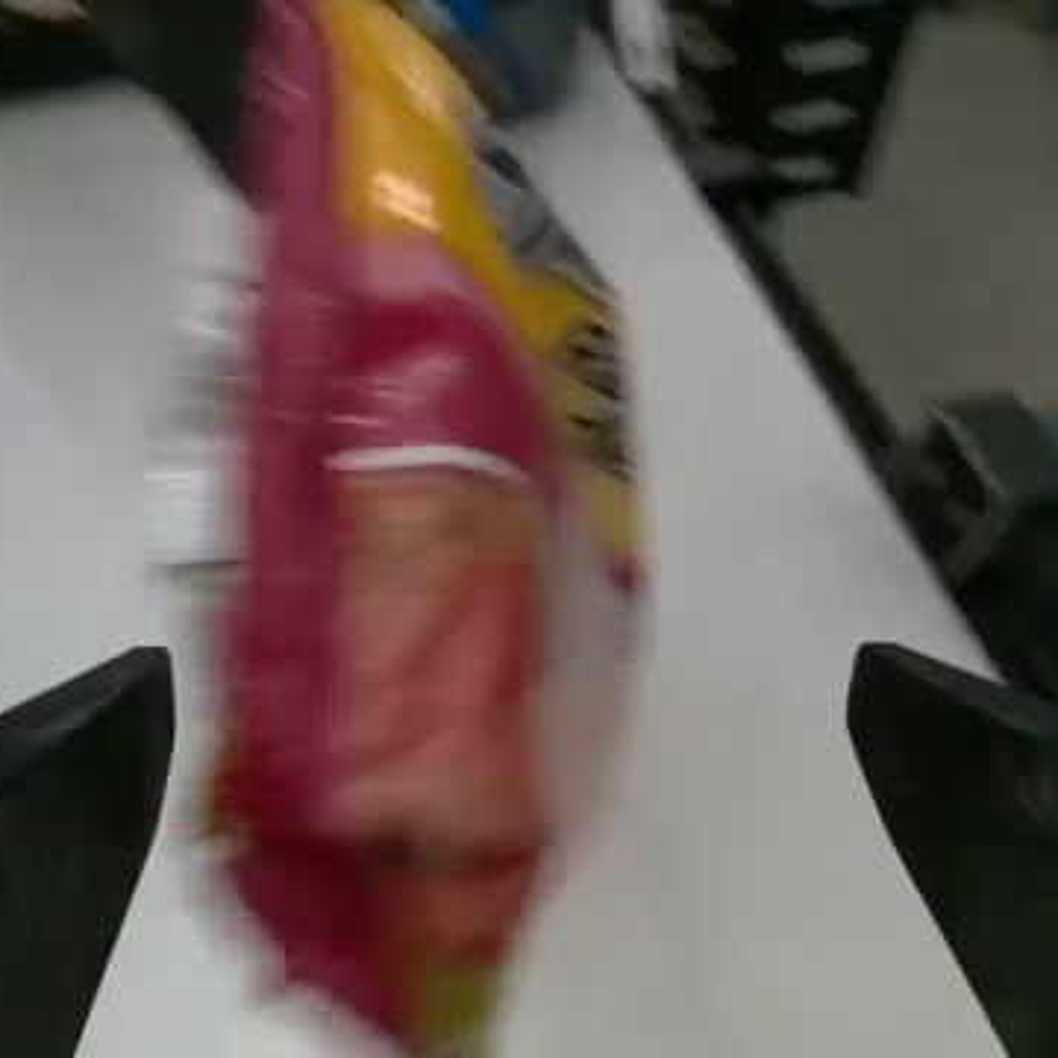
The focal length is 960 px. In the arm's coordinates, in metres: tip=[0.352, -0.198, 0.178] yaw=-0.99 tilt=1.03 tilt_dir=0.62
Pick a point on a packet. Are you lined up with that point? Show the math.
Packet: pixel (412, 615)
Where the gripper would land if it went straight down: (521, 703)
Gap right in the picture: about -0.010 m
Gap up in the picture: about -0.008 m (measured in the arm's xy plane; from this camera angle, the point appears above the landing spot)
Picture right, in the arm's axes = (cos(yaw), sin(yaw)) = (cos(-0.99), sin(-0.99)) = (0.549, -0.836)
Picture up, in the arm's axes = (-sin(yaw), cos(yaw)) = (0.836, 0.549)
Move = gap right * picture right + gap up * picture up = -0.010 * (0.549, -0.836) + (-0.008) * (0.836, 0.549) = (-0.012, 0.004) m
New position = tip + move = (0.352, -0.198) + (-0.012, 0.004) = (0.340, -0.194) m
Length of the move = sqrt((-0.012)^2 + 0.004^2) = 0.013 m
Lined up (within 0.02 m)? 0.013 < 0.02, so yes
